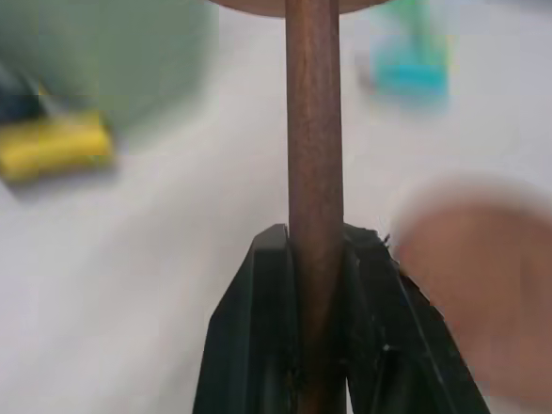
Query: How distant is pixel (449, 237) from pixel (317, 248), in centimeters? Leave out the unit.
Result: 15.8
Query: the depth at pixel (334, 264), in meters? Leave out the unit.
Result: 0.078
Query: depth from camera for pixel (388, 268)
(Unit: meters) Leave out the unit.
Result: 0.069
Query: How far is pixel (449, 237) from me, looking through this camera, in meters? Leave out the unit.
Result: 0.209
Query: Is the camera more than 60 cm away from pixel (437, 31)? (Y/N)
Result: N
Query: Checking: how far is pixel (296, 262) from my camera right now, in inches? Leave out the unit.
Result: 3.1
